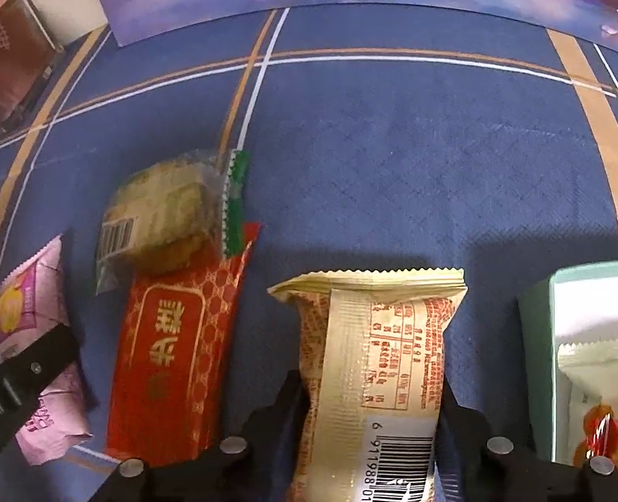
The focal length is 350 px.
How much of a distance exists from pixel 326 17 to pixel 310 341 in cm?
21.9

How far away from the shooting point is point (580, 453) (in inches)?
3.13

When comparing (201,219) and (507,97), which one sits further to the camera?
(507,97)

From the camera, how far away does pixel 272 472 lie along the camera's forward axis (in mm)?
67

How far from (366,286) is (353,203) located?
0.187 feet

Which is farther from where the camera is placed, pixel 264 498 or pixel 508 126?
pixel 508 126

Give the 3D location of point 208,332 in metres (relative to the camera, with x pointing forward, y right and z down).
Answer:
(0.131, -0.040, 0.031)

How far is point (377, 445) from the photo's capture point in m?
0.082

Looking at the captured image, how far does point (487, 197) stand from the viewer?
0.457ft

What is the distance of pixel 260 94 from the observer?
0.184m

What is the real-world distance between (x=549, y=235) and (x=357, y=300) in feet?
0.325

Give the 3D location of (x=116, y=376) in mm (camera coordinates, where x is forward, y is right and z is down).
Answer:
(130, -86, 51)

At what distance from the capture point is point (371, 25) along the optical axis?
0.196m

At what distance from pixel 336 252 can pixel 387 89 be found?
0.319 ft

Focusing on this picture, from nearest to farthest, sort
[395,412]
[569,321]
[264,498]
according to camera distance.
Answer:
1. [264,498]
2. [395,412]
3. [569,321]

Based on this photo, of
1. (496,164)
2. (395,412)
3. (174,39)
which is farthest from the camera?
(174,39)

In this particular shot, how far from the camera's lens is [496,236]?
13.2cm

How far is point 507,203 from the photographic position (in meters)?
0.137

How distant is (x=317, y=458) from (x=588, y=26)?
32.1 cm

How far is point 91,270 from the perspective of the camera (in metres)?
0.165

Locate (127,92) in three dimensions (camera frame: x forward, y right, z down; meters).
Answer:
(0.217, -0.137, -0.119)

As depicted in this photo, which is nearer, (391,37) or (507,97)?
(507,97)

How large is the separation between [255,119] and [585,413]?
203 mm
